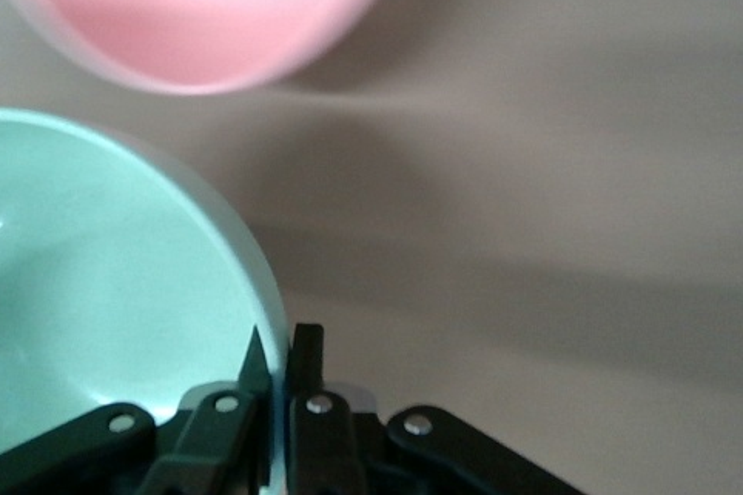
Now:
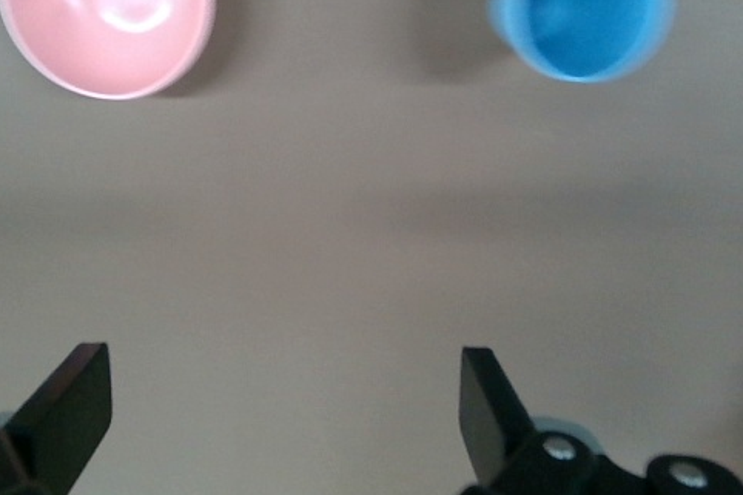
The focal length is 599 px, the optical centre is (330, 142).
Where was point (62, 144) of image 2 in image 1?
hidden
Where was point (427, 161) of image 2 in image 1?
out of view
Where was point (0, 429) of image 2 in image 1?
on the gripper
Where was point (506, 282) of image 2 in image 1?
out of view
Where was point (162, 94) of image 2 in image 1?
[298, 79]
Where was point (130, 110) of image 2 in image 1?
[237, 104]
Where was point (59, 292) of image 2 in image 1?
hidden
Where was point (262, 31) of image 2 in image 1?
out of view
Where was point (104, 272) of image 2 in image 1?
hidden
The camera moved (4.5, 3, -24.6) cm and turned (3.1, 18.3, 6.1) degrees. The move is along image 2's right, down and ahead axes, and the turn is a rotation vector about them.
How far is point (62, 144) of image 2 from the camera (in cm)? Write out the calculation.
In image 1: hidden, so can't triangulate
Depth ≈ 46.0 cm
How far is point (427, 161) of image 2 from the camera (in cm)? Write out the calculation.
In image 1: out of view, so can't triangulate
Depth ≈ 45.9 cm
